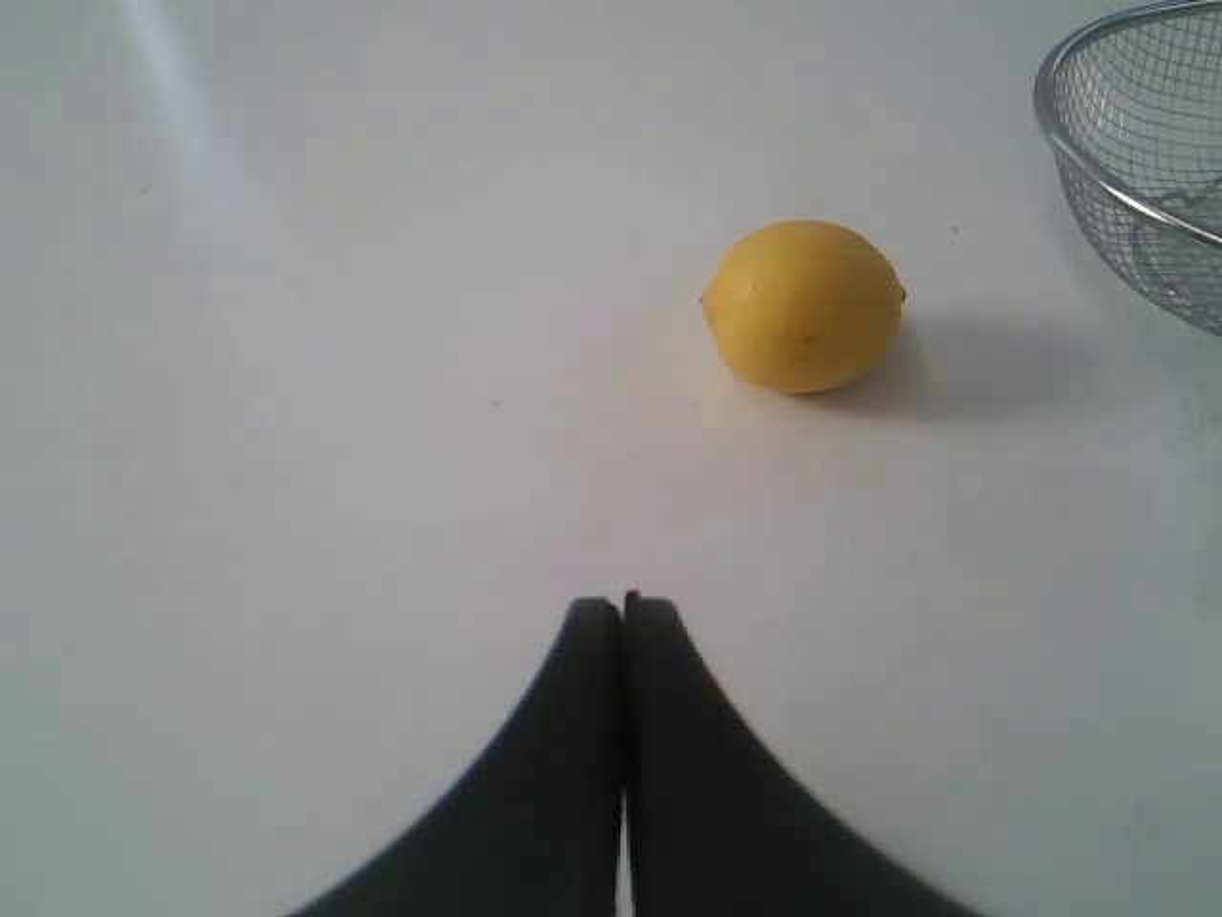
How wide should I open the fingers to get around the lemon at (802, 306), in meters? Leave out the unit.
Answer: 0.059
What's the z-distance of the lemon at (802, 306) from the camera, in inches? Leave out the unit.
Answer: 11.1
